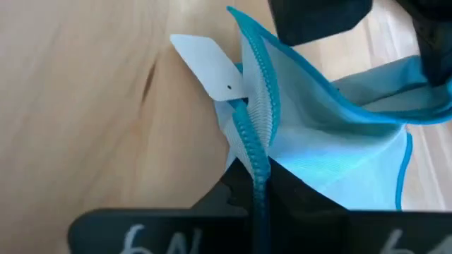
What are the camera-frame x, y, z coordinates of the small white label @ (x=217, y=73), in centimetres? The axes are x right, y down, z forward. (-0.5, -3.1, 13.4)
